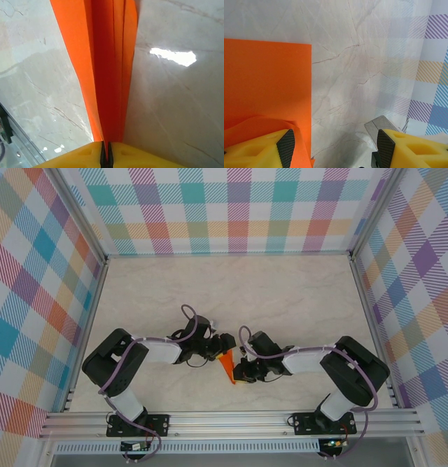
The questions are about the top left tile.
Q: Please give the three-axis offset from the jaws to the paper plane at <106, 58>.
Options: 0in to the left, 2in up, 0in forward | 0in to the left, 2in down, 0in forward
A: 0in to the left, 2in up, 0in forward
